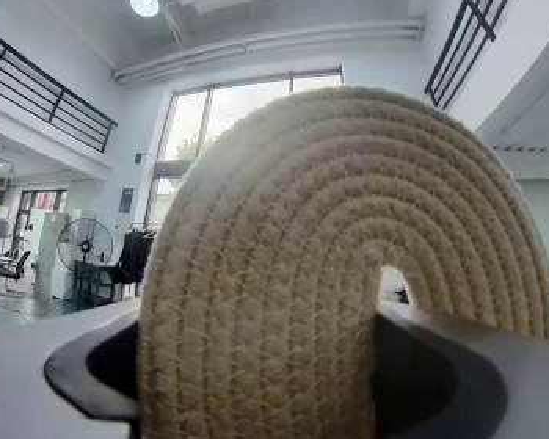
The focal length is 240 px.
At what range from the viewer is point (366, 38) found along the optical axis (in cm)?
310.3

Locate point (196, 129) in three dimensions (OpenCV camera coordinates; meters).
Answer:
(-1.497, -1.716, 4.161)

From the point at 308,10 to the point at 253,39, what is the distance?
1368 mm

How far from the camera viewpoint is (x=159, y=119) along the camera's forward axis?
162.69 inches

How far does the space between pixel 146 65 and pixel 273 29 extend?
2.69 m

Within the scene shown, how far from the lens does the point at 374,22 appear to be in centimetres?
283.5

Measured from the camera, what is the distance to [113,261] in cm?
369.0

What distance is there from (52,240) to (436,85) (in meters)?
7.05

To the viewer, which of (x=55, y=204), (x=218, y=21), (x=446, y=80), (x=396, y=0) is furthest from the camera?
(x=55, y=204)

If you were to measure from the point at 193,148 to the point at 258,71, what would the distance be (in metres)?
1.90

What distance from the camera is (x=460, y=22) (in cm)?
166.9

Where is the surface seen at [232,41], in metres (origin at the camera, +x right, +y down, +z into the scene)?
(-0.722, -3.109, 3.396)

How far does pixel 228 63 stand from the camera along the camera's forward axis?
384.5 centimetres

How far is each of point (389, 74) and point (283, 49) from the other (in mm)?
1912

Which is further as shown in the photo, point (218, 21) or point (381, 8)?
point (218, 21)

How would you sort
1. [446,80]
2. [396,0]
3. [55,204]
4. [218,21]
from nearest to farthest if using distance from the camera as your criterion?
[446,80] → [396,0] → [218,21] → [55,204]

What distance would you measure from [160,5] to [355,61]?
11.825 feet

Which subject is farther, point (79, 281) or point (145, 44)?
point (145, 44)

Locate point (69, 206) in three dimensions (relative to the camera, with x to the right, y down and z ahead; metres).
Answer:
(-4.512, -0.167, 4.201)

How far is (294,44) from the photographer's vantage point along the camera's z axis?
340.5 centimetres

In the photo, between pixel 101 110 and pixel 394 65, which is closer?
pixel 394 65

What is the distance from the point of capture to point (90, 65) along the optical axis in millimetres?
3396

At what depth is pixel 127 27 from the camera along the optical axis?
3.70 meters
